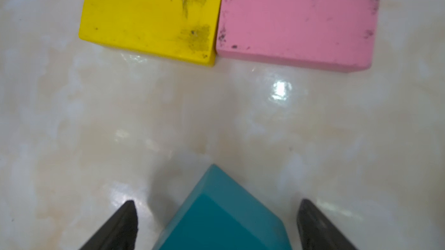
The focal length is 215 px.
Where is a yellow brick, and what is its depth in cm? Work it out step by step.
Position in the image: (149, 15)
Endpoints: (83, 7), (216, 26)
Size in the image = √((216 - 83)² + (26 - 7)²) = 134 px
Real size ≈ 6.0 cm
Depth = focal length · real size / size in the image = 215 · 6.0 / 134 = 9.6 cm
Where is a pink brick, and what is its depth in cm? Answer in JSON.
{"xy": [295, 26], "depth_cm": 8.5}
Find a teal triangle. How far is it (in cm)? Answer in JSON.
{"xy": [216, 235], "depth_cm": 7.0}
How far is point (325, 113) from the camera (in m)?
0.098
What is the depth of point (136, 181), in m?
0.107
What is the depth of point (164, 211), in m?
0.105
